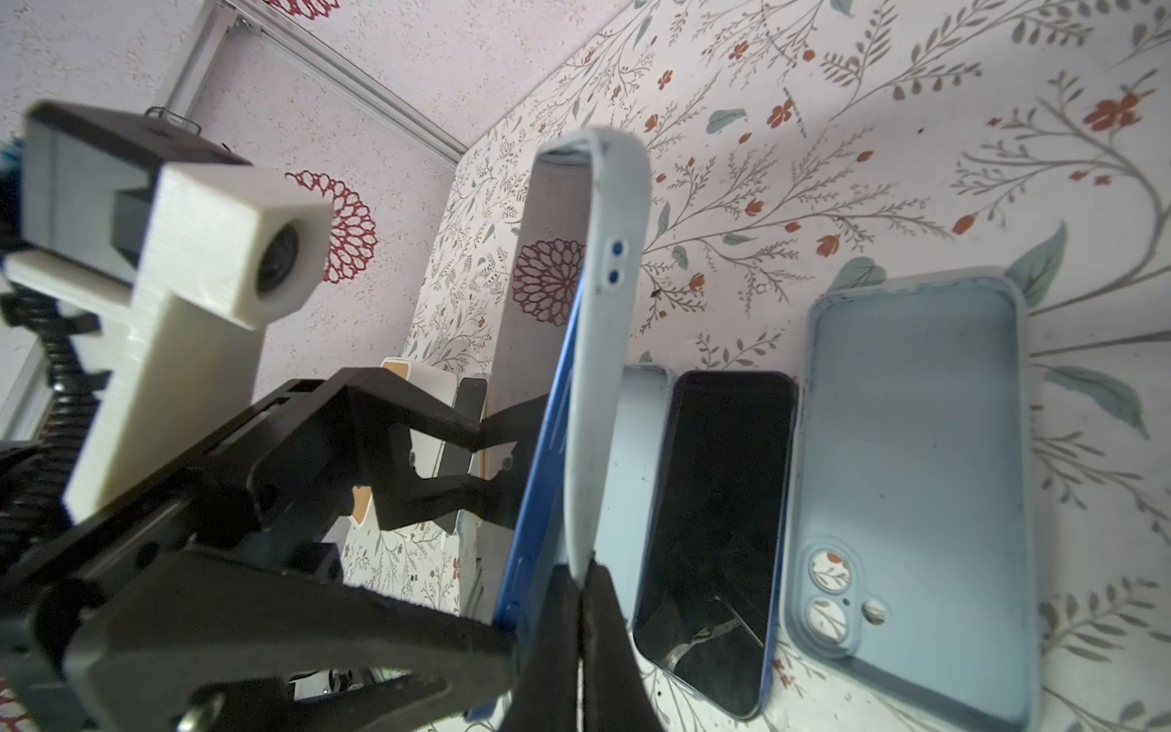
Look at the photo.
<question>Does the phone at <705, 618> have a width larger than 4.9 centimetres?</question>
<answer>yes</answer>
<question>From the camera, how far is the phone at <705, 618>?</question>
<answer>8.0 inches</answer>
